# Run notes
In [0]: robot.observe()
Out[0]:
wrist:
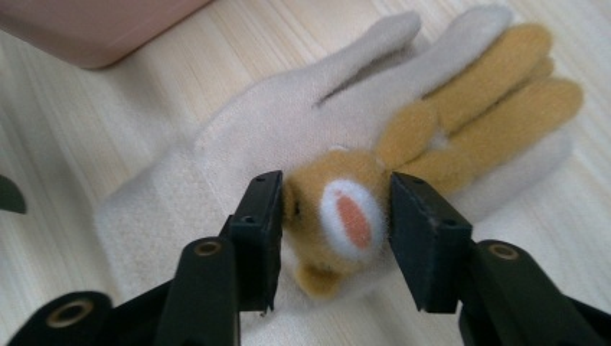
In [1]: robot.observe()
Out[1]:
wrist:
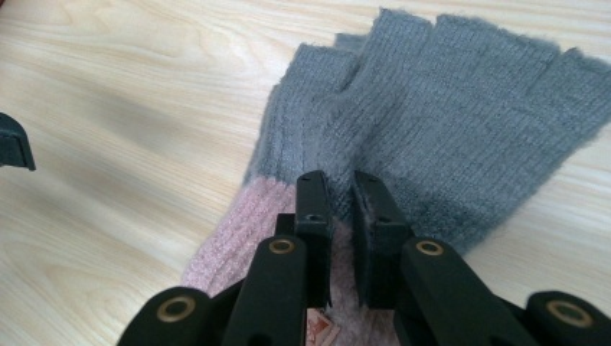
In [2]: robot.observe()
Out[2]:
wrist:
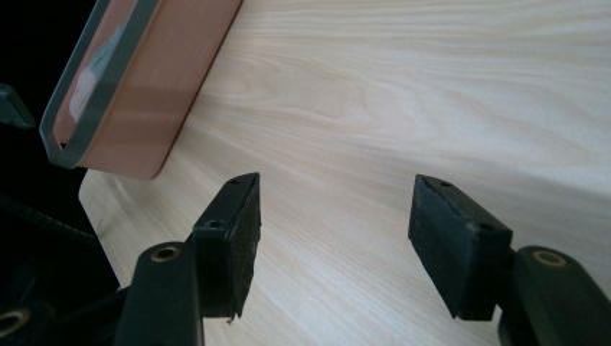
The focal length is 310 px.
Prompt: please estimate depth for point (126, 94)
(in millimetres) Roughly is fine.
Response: 291

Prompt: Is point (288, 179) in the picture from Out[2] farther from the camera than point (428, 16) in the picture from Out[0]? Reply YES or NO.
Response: YES.

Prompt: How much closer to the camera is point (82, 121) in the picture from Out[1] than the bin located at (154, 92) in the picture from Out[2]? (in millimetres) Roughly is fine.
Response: 85

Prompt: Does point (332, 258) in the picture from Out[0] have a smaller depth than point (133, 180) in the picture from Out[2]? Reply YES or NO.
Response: YES.

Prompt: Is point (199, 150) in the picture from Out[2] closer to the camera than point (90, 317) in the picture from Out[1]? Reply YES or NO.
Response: NO.

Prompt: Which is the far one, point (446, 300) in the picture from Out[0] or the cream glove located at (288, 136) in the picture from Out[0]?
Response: cream glove located at (288, 136) in the picture from Out[0]

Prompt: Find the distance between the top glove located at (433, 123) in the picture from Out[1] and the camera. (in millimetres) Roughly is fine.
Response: 126

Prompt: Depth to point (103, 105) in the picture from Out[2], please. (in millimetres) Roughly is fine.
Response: 279

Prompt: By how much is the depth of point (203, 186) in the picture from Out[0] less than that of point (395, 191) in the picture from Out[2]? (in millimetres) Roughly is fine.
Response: 33

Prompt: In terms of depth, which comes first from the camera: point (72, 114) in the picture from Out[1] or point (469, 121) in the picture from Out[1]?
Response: point (469, 121) in the picture from Out[1]

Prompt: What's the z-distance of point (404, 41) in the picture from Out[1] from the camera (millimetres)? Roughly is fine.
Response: 145

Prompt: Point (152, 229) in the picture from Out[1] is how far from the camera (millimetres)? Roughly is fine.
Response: 189

